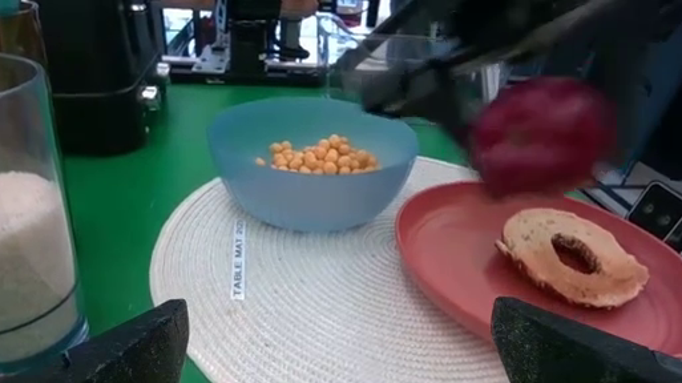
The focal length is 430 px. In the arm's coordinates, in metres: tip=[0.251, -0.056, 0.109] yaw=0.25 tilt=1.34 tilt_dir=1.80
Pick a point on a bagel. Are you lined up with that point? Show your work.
Bagel: pixel (569, 255)
Going straight down, the gripper lands: below the image
Gap right in the image ≈ 0.200 m
Gap up in the image ≈ 0.185 m
Image right, in the arm's axes = (cos(yaw), sin(yaw)) = (cos(0.25), sin(0.25)) = (0.969, 0.247)
Image up, in the arm's axes = (-sin(yaw), cos(yaw)) = (-0.247, 0.969)
Move = gap right * image right + gap up * image up = 0.200 * (0.969, 0.247) + 0.185 * (-0.247, 0.969) = (0.148, 0.229) m
Goal = tip + move = (0.251, -0.056) + (0.148, 0.229) = (0.399, 0.173) m
Length of the move = sqrt(0.148^2 + 0.229^2) = 0.273 m
Lined up (within 0.02 m)? 0.273 >= 0.02, so no
